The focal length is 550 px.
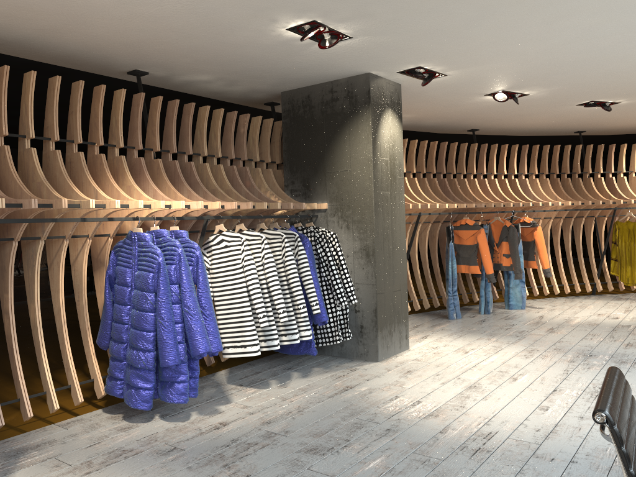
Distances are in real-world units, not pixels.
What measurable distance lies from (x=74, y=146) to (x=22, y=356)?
3.06 m

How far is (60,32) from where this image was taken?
3936 mm

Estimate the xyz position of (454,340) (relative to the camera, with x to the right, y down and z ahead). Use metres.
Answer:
(1.52, 1.24, 6.11)

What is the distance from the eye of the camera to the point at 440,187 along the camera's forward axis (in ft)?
27.5

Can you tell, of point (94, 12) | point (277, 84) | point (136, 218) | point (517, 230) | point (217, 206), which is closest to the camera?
point (94, 12)

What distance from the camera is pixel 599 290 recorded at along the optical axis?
904 centimetres

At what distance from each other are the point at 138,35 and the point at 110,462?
9.55ft

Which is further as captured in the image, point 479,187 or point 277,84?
point 479,187

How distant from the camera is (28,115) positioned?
3.97m

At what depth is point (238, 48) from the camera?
443cm

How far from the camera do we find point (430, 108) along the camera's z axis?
706 centimetres

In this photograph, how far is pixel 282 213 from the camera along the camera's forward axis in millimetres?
5677

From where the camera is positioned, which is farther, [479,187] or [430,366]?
[479,187]

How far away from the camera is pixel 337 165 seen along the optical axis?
5511 millimetres

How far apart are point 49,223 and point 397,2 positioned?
9.18 ft

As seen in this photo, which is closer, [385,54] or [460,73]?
[385,54]

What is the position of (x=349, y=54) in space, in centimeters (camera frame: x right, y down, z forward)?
(27, -148, 469)

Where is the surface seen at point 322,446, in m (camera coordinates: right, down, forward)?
(0.02, 1.32, 3.33)

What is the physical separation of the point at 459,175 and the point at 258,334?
5.08 m

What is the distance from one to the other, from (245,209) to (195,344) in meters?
1.55

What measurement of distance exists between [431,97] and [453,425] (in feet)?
13.2

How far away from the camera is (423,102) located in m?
6.70

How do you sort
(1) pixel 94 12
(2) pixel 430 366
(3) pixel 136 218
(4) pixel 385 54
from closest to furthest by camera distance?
(1) pixel 94 12
(3) pixel 136 218
(4) pixel 385 54
(2) pixel 430 366
